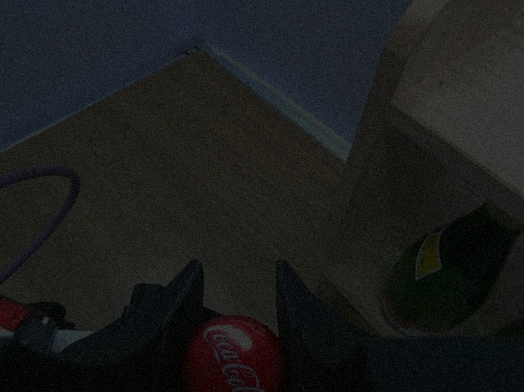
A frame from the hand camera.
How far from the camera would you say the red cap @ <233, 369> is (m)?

0.100

